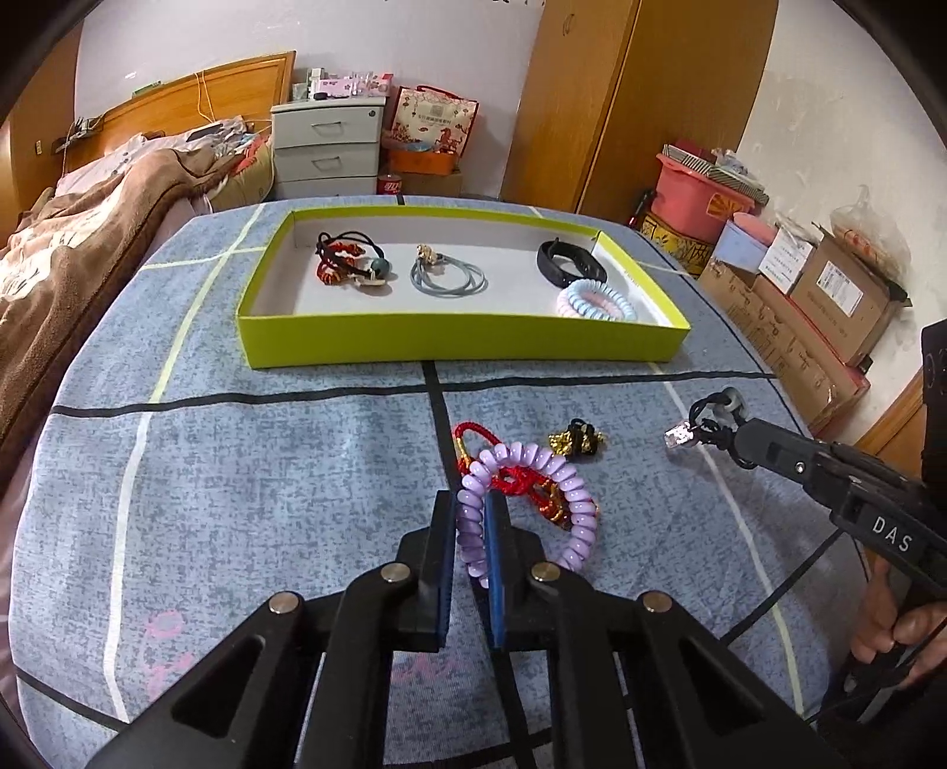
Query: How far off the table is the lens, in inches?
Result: The camera is at 5.3 in.
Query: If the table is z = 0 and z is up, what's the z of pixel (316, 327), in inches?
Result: Its height is 1.0 in.
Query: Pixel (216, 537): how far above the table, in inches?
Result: It's 0.0 in up.
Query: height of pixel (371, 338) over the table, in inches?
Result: It's 0.7 in up.
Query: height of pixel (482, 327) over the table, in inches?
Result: Its height is 1.0 in.
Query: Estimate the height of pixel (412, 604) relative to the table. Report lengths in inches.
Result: It's 2.0 in up.
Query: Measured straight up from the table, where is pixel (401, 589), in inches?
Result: Its height is 2.0 in.
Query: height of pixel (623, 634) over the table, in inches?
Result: Its height is 2.4 in.
